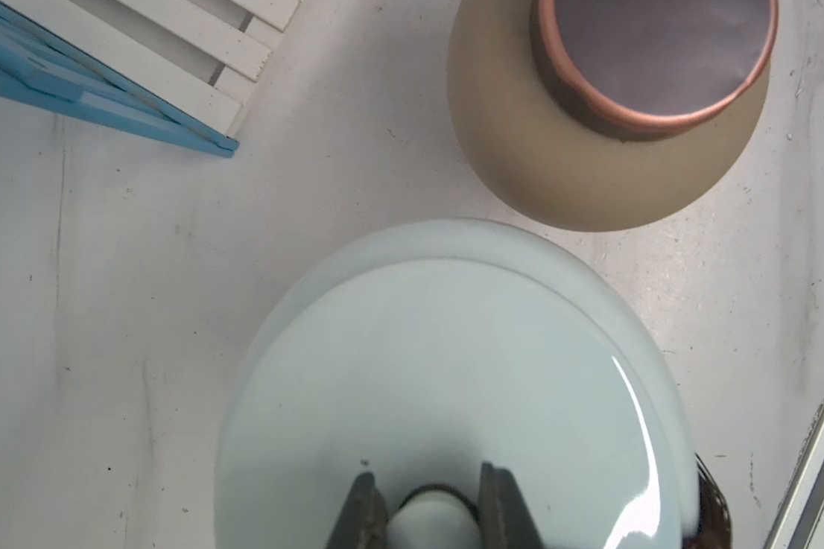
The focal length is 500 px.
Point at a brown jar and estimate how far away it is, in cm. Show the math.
Pixel: (618, 17)
Edges: (449, 58), (768, 58)
Size in pixels = 768 - 449 = 319 px
Real size ≈ 10.0 cm
Distance = focal length * real size / size in pixels = 500 * 10.0 / 319 = 15.7 cm
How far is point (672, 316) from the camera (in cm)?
29.0
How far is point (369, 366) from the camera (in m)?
0.097
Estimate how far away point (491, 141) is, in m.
0.183
